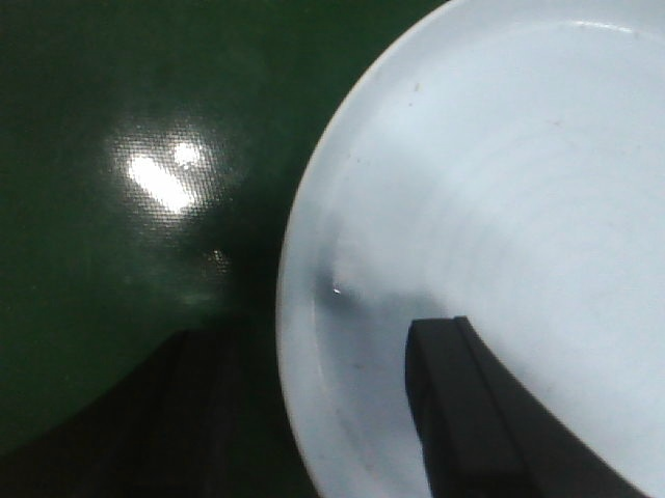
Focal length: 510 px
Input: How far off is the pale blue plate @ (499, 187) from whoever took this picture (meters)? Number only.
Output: 0.142
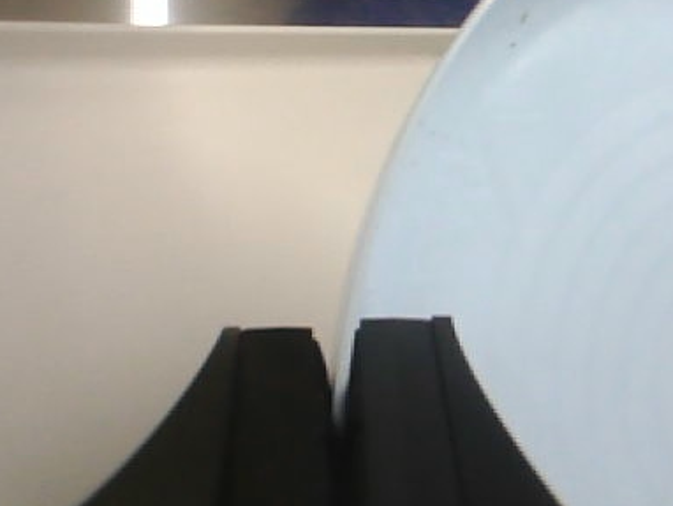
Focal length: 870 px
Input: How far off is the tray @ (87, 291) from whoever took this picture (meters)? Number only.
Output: 0.222
